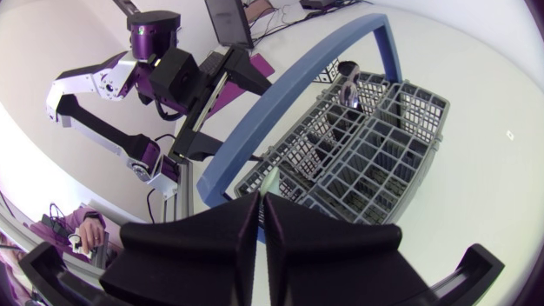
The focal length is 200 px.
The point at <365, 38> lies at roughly 45.8 cm from the camera.
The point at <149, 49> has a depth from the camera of 17.0 cm.
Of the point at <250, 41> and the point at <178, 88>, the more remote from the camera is the point at <250, 41>.
